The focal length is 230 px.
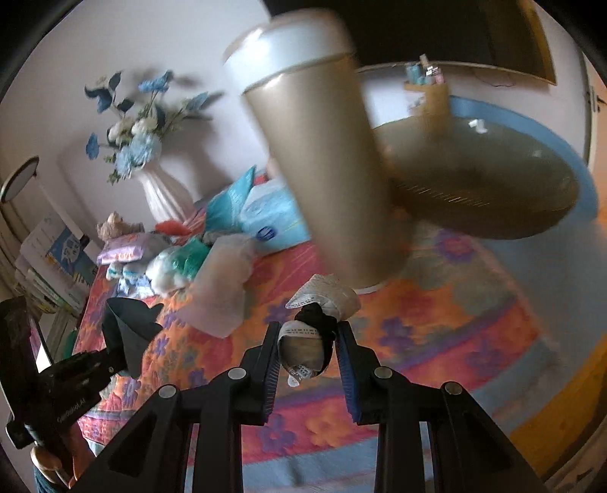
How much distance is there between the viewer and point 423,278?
179 mm

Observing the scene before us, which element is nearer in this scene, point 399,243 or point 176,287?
point 399,243

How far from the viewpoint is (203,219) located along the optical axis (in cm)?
42.6

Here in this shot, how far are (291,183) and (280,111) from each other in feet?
0.172

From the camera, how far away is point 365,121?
0.111 metres

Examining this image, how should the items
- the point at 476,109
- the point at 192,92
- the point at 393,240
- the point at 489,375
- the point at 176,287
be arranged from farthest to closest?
the point at 192,92 > the point at 476,109 > the point at 176,287 > the point at 393,240 > the point at 489,375

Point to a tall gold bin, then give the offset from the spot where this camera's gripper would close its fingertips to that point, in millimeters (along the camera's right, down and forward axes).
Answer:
[326, 170], offset (10, -91, -7)

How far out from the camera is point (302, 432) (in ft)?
0.425

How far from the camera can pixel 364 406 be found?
0.209 feet

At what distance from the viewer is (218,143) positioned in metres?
0.460

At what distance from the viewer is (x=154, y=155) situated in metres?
0.338

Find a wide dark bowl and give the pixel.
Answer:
(486, 179)

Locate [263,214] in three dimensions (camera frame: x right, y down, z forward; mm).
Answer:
(-44, -56, 233)

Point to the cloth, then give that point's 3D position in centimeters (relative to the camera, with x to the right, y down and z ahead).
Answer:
[127, 328], at (-13.3, 4.5, 13.3)

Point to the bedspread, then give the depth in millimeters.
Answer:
[436, 322], 151 millimeters

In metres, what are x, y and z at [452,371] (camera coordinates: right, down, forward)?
(0.097, 0.068, 0.122)

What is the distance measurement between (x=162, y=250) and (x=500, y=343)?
0.401 metres

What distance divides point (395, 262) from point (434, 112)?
0.358 metres

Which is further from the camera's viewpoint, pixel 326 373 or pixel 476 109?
pixel 476 109

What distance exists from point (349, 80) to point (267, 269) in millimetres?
204

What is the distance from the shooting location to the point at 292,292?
0.220m
